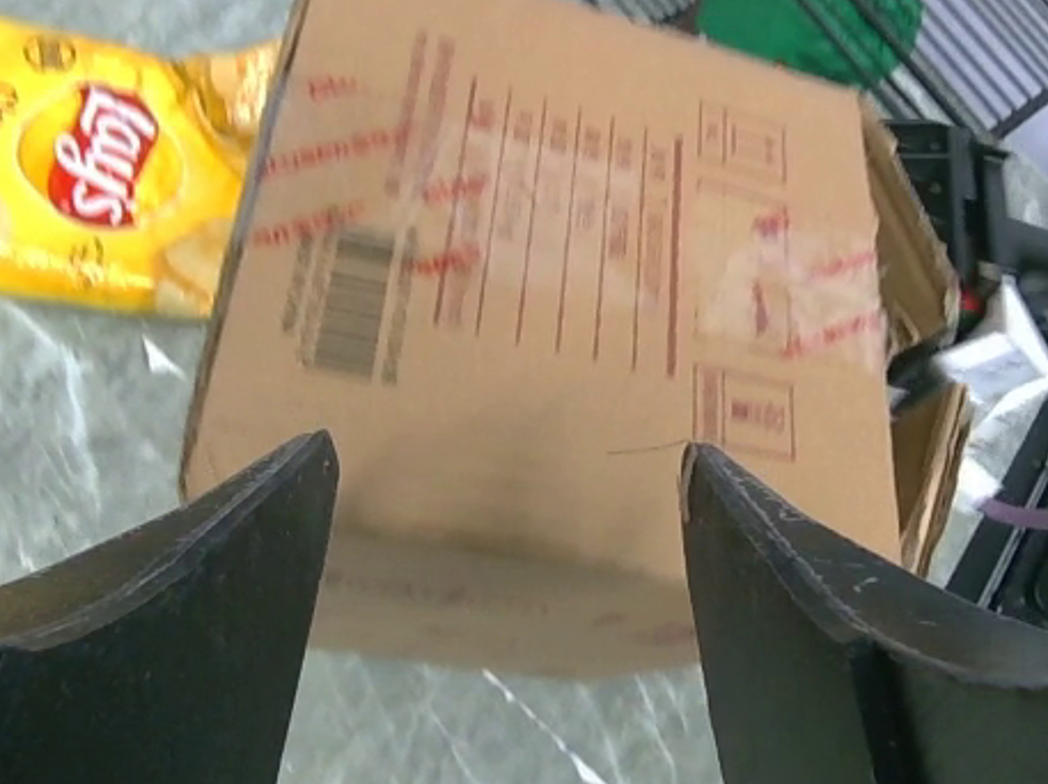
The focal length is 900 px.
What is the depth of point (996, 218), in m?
0.38
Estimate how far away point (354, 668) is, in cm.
43.1
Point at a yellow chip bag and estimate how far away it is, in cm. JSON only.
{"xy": [1, 157], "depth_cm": 44.0}
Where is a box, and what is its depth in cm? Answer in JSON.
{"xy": [556, 241], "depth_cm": 23.9}
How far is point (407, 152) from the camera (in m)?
0.23
